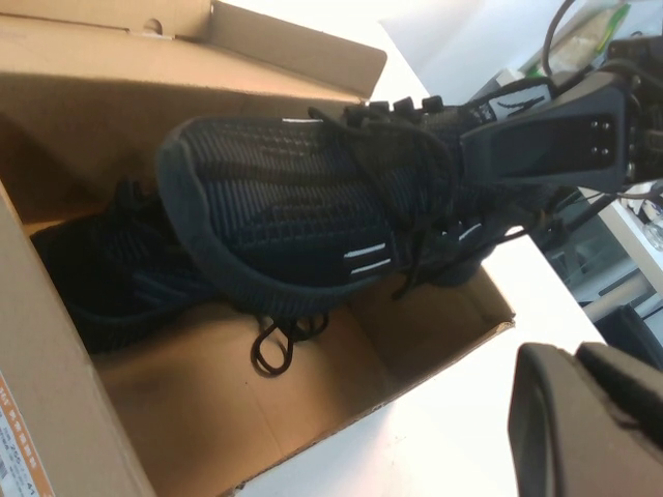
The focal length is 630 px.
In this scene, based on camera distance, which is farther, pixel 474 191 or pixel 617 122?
pixel 474 191

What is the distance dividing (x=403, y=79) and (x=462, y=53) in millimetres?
381

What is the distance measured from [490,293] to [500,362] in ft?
0.744

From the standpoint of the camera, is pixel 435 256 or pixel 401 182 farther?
pixel 435 256

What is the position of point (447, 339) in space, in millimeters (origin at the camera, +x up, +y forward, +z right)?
(-57, 472, 89)

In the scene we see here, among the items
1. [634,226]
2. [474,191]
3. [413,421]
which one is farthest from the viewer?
[634,226]

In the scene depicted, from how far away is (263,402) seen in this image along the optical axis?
1.392ft

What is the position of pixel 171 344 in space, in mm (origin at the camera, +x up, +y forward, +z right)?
(-53, 406, -101)

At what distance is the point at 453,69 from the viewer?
130.3cm

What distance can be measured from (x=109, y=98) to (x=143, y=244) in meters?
0.079

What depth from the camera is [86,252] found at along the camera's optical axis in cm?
32.7

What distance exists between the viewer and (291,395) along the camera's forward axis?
17.43 inches

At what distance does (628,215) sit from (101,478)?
1296 mm

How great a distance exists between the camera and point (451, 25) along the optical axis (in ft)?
3.737

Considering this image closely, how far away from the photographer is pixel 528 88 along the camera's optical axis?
29.4 centimetres

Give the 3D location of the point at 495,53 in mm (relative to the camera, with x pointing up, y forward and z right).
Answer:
(443, 1338, 354)

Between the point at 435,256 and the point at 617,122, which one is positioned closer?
the point at 617,122

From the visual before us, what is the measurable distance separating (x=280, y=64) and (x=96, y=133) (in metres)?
0.235

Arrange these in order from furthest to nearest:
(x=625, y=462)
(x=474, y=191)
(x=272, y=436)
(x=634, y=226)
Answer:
(x=634, y=226) > (x=272, y=436) > (x=474, y=191) > (x=625, y=462)

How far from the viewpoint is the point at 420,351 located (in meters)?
0.490

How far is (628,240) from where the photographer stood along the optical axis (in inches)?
49.79

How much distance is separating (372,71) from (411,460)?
11.91 inches

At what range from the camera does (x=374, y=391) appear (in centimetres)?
49.5
